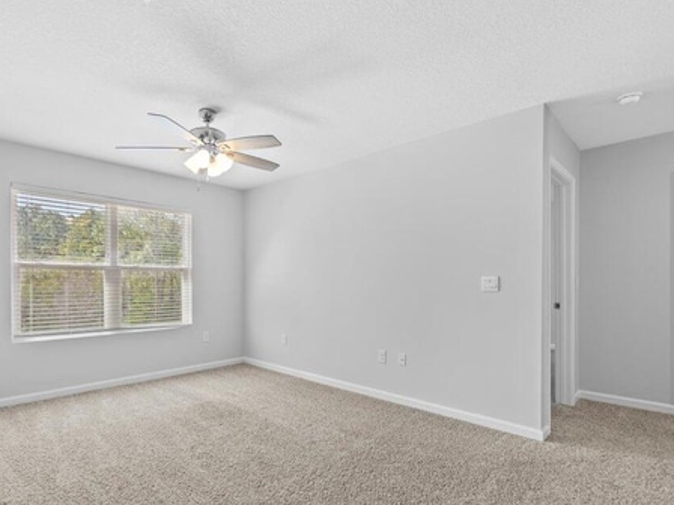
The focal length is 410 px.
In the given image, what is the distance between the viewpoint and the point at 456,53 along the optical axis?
8.10 ft

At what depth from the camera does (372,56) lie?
2.46m

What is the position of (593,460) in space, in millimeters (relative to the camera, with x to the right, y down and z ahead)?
(1630, 1343, 2723)

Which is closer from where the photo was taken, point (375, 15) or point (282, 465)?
point (375, 15)

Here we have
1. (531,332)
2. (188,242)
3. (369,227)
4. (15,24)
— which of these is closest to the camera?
(15,24)

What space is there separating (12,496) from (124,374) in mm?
2354

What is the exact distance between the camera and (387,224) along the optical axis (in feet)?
13.4

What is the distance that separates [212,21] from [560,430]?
11.9 feet

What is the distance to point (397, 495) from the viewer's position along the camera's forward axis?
7.20 feet

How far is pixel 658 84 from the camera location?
9.62 feet

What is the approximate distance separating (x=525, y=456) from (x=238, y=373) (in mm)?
3240

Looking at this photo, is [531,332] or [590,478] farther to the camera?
[531,332]

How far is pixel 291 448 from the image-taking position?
2759mm

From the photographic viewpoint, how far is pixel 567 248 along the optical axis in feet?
13.2

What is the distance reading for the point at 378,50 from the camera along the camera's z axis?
94.4 inches

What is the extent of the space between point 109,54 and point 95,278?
2.63m

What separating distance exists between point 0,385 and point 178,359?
1.76 m

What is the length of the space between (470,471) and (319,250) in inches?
109

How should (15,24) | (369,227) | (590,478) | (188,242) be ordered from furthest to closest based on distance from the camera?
(188,242), (369,227), (590,478), (15,24)

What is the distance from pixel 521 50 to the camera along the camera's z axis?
8.06 ft

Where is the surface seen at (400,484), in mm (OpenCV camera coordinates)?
(355, 1321, 2310)

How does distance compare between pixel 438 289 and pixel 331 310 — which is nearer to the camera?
pixel 438 289

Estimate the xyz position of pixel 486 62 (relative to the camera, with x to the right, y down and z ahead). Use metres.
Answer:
(0.86, -1.10, 2.58)
